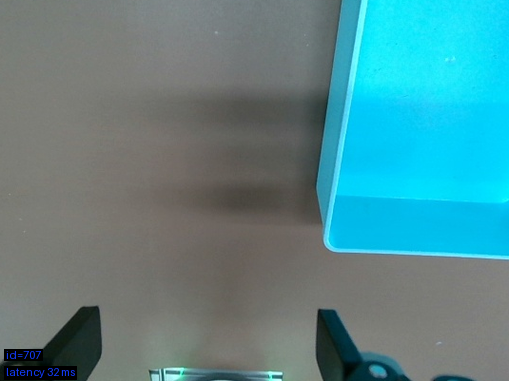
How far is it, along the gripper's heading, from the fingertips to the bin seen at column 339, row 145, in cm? Around 13.8 centimeters
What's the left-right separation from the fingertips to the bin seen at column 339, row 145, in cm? 9.4 centimeters right
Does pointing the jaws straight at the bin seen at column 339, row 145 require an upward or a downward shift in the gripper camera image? Up
